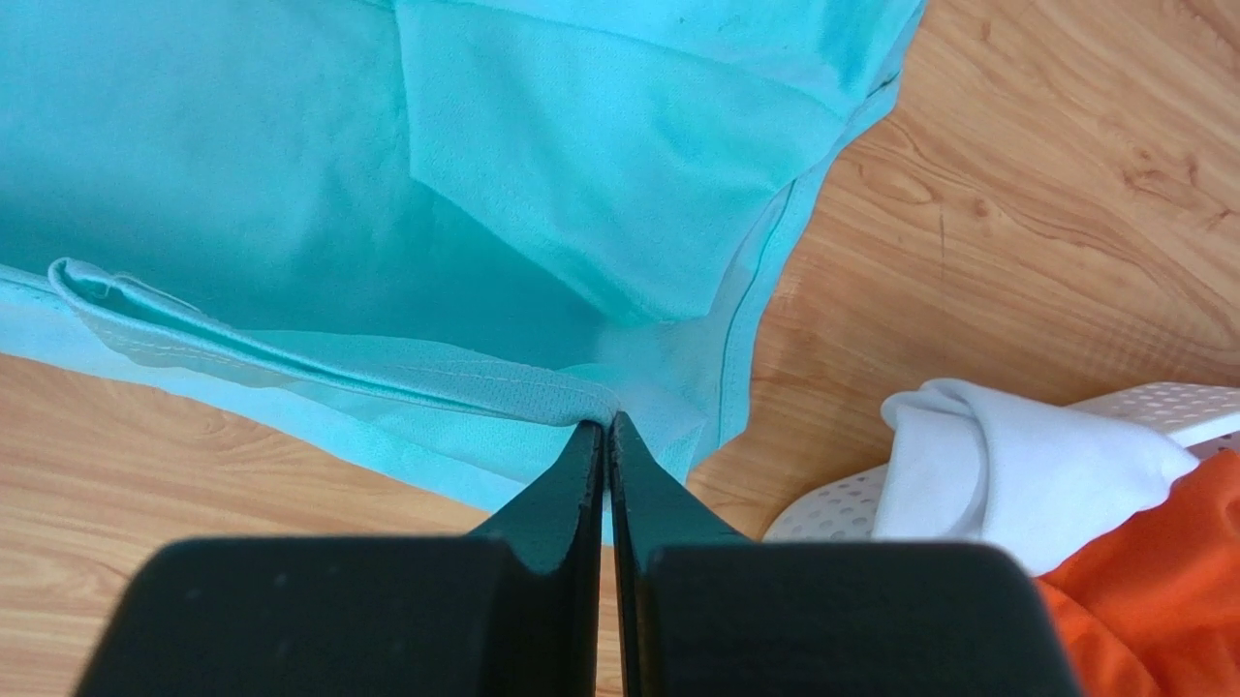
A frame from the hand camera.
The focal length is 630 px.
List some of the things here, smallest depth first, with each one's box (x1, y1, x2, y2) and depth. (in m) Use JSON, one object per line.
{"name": "white cloth", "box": [874, 379, 1198, 575], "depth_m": 0.228}
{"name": "white plastic basket", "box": [763, 382, 1240, 541], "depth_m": 0.267}
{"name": "orange cloth", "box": [1037, 451, 1240, 697], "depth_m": 0.268}

